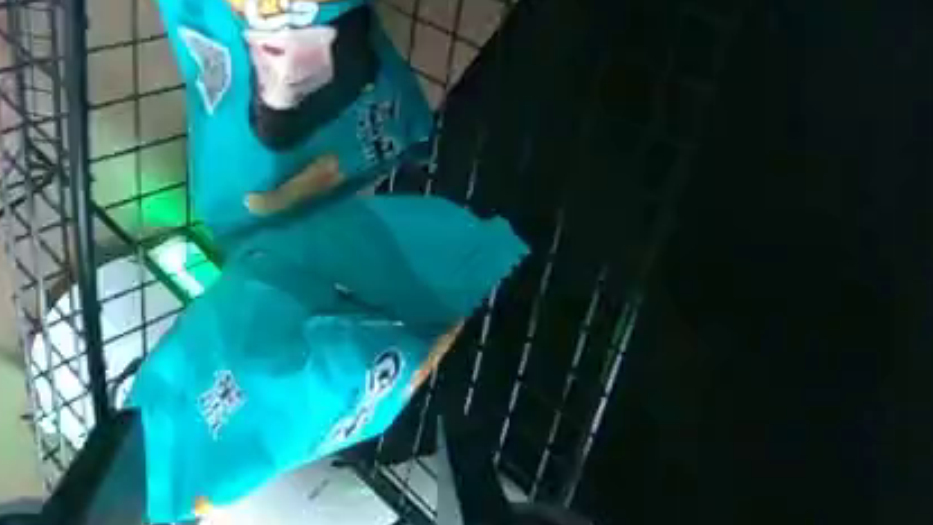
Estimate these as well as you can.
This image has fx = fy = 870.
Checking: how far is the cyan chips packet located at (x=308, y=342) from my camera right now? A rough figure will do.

Depth: 6 in.

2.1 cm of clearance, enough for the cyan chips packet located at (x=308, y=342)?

No.

